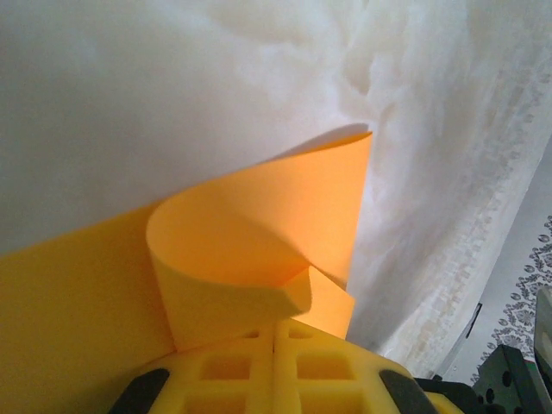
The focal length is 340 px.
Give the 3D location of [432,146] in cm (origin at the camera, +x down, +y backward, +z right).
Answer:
(-2.6, -13.8, 6.7)

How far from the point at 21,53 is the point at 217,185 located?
0.034 m

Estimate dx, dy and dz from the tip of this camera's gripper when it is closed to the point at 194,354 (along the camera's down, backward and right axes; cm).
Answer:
(-0.4, 2.4, -1.6)

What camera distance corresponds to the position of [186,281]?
0.064 metres

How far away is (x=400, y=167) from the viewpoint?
0.122 meters

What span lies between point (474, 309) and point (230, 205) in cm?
64.2

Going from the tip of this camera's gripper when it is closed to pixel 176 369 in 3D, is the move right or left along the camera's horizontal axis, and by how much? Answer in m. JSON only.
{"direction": "left", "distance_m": 0.019}

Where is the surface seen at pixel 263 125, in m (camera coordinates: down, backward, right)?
(-0.016, -0.066, -0.001)

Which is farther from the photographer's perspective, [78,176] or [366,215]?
[366,215]

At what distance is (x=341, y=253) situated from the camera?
0.108 metres

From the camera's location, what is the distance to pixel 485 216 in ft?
0.984

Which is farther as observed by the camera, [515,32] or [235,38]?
[515,32]

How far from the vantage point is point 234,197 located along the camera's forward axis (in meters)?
0.066

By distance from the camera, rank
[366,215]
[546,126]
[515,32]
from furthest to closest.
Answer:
[546,126] > [515,32] > [366,215]

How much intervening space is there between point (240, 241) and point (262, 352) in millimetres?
24

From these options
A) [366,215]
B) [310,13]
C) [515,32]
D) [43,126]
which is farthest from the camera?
[515,32]

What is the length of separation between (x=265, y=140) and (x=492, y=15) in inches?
5.12

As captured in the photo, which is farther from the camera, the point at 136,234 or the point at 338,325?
the point at 338,325

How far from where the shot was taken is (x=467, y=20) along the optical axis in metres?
0.119

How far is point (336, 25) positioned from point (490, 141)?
0.186 m

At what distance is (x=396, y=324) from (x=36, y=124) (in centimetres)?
20.9

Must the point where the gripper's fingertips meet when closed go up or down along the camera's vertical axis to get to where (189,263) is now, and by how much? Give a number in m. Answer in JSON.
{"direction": "up", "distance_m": 0.024}

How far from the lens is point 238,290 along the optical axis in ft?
0.243

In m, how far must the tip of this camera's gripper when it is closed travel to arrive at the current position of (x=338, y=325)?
0.040

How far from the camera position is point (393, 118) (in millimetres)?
104

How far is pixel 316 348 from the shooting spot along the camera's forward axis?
0.073 meters

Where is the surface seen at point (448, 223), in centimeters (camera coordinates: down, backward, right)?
(0.8, -20.6, 10.8)
